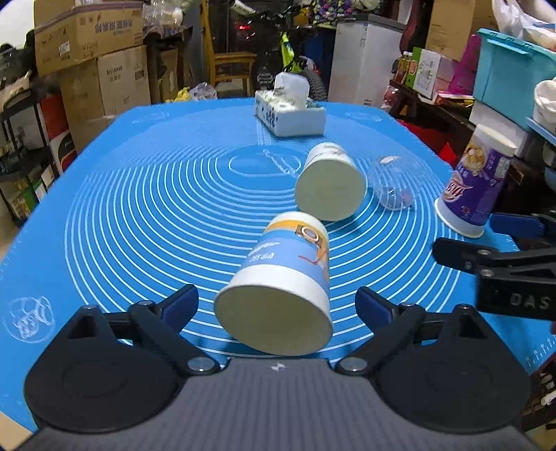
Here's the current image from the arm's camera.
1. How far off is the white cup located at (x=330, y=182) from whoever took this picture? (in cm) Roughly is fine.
23
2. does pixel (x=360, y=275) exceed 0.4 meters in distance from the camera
no
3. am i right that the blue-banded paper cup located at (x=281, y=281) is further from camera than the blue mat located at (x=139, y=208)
no
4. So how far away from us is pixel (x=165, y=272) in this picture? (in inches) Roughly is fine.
8
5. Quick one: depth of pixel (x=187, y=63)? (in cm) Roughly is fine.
157
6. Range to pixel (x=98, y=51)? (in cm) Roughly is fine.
60
